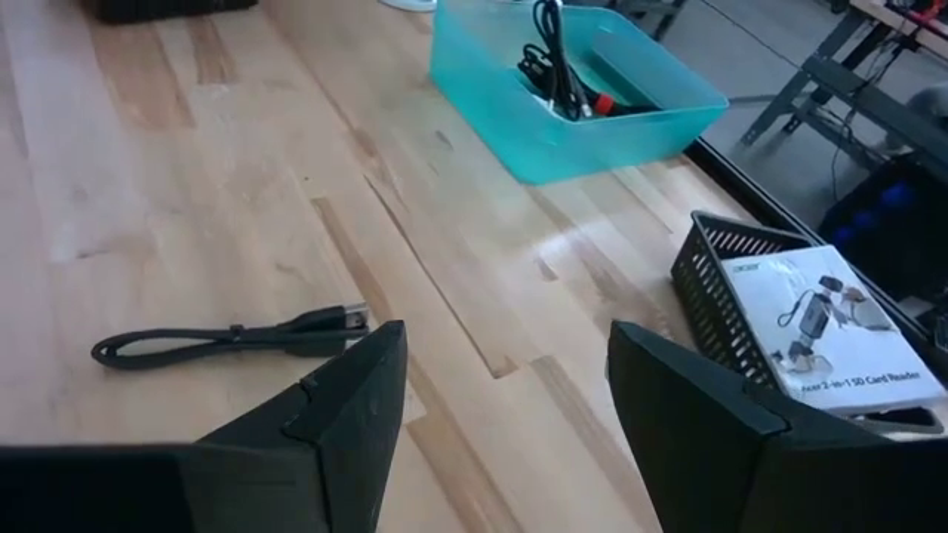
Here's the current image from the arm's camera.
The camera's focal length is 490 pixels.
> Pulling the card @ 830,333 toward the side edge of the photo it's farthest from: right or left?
left
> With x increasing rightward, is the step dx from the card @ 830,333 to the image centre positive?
no
